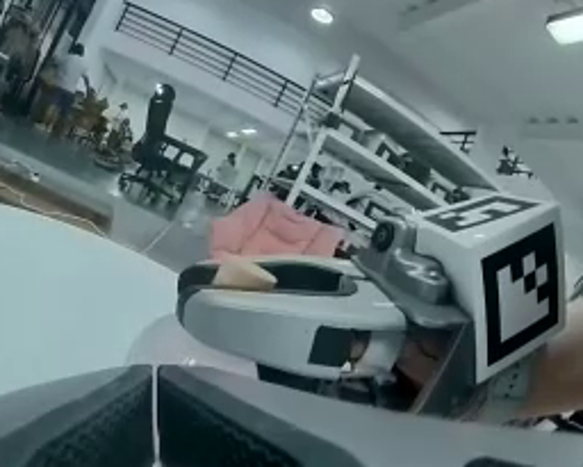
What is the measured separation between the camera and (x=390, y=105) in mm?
2642

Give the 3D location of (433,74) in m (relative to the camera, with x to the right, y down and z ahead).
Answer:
(1.645, -1.669, 3.725)

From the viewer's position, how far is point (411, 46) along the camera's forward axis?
3.382 meters

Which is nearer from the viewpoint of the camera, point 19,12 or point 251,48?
point 19,12

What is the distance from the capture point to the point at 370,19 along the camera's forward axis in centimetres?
313.3

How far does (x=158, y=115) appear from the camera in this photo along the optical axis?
3.126 m

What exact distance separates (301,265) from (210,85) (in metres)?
4.902

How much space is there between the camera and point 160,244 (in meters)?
2.632

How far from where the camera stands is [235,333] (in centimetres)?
14.5

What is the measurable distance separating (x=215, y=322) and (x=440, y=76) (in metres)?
4.322

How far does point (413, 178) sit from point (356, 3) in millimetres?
1704

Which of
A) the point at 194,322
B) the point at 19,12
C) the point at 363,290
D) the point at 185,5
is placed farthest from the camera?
the point at 185,5

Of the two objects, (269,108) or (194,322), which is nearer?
(194,322)

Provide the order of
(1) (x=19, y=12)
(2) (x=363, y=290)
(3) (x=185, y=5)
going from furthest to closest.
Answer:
(3) (x=185, y=5) → (1) (x=19, y=12) → (2) (x=363, y=290)

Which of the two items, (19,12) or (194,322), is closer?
(194,322)

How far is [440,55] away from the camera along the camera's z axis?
11.084 ft

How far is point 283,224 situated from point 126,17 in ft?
13.050

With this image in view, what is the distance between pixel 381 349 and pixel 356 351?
0.048ft

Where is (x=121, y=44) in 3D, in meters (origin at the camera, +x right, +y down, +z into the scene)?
(-2.220, -2.714, 3.999)

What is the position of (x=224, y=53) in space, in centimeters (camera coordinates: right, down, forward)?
(-81.2, -254.7, 447.0)

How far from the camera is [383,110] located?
276.5cm

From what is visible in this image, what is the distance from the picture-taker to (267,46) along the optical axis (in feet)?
15.316

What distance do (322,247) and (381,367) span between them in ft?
6.925
